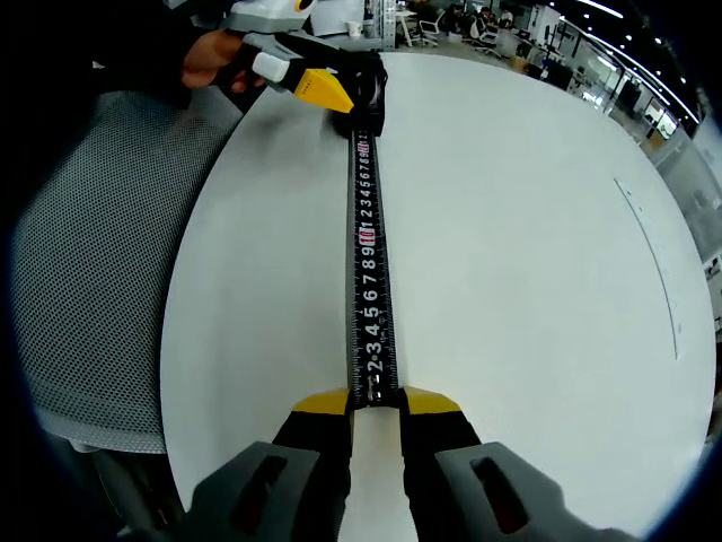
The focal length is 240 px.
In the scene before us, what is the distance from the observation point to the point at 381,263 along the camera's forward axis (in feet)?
0.472

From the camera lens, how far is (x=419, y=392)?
0.099 metres

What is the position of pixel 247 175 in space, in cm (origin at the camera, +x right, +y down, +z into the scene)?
(-12.4, -10.3, 20.4)

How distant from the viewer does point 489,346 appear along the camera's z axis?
5.28 inches

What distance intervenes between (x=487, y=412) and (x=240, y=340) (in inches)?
6.55

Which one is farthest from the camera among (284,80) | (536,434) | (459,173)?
(459,173)

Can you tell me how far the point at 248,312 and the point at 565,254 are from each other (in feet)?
0.846

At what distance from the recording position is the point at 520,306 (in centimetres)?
14.2

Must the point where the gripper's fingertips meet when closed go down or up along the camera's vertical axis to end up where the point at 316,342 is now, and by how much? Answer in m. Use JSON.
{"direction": "up", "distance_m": 0.022}

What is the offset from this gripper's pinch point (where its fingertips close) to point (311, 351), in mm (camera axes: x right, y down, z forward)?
(-39, -17, 12)

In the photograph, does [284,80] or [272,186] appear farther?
[272,186]

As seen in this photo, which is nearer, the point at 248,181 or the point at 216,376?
the point at 216,376

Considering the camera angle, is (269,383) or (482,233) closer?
(269,383)

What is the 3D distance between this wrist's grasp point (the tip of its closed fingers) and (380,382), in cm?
1.3

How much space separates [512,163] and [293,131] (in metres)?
0.246

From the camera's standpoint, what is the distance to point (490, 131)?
224mm

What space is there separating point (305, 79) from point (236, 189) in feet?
0.408

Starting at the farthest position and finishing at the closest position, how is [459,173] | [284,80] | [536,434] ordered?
[459,173] > [284,80] > [536,434]

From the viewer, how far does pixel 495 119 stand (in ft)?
0.784

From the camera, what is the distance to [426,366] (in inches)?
5.19

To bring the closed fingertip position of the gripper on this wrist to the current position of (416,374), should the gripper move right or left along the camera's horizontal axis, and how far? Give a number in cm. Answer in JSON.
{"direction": "right", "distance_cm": 2.3}

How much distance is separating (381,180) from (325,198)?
1.95 inches

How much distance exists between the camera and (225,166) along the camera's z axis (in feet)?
0.708

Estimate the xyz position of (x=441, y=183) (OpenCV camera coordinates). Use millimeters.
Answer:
(61, -80, 186)

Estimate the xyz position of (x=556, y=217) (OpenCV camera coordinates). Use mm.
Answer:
(179, -57, 172)

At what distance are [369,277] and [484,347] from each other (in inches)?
3.33

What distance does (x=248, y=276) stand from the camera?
159mm
